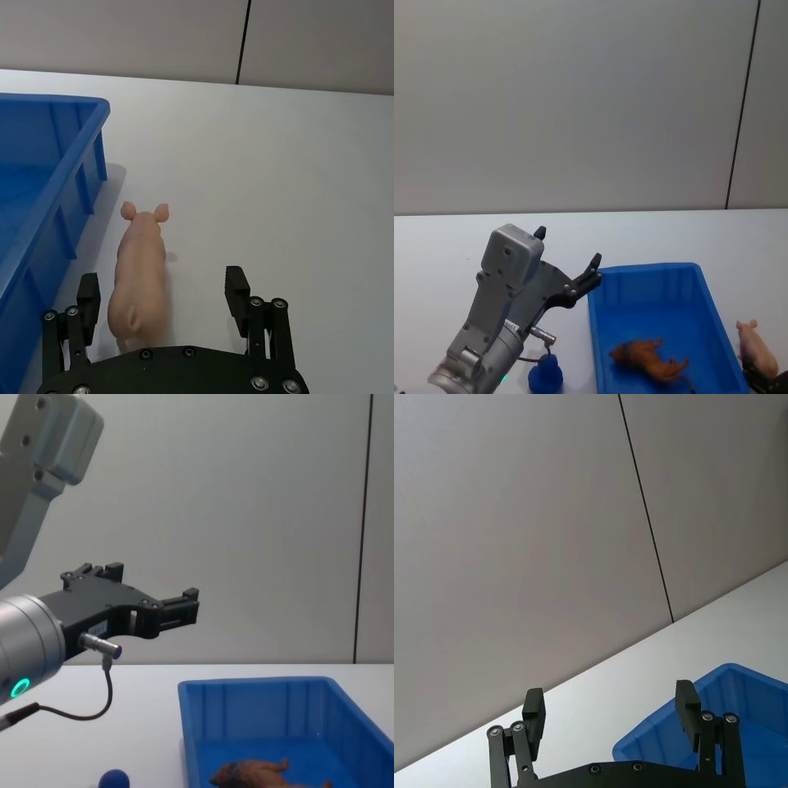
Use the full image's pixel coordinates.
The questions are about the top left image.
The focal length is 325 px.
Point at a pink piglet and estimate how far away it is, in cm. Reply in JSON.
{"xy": [138, 278], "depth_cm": 15.9}
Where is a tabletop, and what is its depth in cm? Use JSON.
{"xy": [285, 164], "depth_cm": 32.6}
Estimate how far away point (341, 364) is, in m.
0.18
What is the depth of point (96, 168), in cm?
27.8
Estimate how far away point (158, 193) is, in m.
0.29
